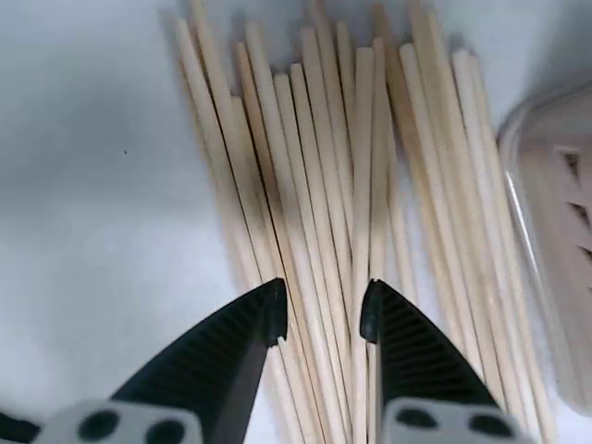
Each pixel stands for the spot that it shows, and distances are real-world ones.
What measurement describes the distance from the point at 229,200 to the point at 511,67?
0.369 ft

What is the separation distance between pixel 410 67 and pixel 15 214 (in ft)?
0.489

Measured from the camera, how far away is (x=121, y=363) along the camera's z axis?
16.8 cm

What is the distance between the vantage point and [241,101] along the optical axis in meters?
0.146

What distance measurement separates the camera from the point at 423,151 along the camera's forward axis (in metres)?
0.154

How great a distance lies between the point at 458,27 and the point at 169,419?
14.7cm

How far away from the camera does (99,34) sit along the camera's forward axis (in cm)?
13.6

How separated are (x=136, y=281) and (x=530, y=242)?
0.512ft

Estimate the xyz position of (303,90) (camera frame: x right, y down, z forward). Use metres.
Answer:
(0.000, -0.046, 0.146)

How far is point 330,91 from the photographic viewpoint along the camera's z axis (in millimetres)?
146

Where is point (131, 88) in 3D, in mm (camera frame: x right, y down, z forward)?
(-58, -45, 141)

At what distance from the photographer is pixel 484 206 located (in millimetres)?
162

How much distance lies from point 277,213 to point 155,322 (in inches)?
2.55

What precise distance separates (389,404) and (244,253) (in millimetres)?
91

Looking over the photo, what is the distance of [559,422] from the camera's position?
198 millimetres

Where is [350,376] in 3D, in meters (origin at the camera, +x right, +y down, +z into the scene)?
(0.019, 0.066, 0.178)

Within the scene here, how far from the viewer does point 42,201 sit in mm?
148

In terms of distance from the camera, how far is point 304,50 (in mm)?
143
